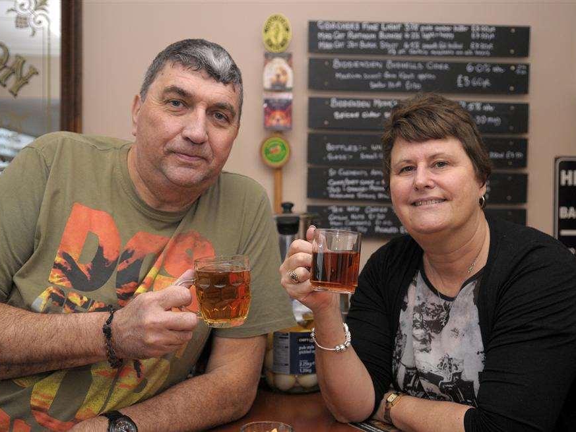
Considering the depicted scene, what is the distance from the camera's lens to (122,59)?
9.43 feet

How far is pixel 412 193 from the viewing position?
1596mm

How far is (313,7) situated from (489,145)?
3.75ft

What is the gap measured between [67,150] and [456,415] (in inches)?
51.4

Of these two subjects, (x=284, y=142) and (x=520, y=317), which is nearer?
(x=520, y=317)

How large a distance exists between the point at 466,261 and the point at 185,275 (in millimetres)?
832

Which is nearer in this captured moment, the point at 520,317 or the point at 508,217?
the point at 520,317

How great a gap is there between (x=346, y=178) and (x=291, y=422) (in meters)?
1.59

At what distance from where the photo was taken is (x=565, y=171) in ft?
9.59

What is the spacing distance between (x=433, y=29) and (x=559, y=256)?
5.57ft

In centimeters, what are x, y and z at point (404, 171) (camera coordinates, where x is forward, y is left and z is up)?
(166, -34, 13)

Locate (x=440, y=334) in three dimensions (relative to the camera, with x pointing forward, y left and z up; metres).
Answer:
(1.63, -0.44, -0.34)

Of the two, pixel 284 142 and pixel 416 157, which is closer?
pixel 416 157

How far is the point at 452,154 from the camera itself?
160 cm

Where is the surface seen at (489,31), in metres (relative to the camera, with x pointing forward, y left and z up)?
(2.89, -1.03, 0.94)

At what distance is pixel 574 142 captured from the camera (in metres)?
2.93

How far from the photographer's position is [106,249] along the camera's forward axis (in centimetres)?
158

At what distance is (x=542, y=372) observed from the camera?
1.41 meters

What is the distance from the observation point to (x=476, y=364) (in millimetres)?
1560

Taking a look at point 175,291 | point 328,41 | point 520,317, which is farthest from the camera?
point 328,41

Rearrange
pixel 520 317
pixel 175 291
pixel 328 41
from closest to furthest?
pixel 175 291
pixel 520 317
pixel 328 41

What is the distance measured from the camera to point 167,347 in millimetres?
1318

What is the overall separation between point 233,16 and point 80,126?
37.1 inches
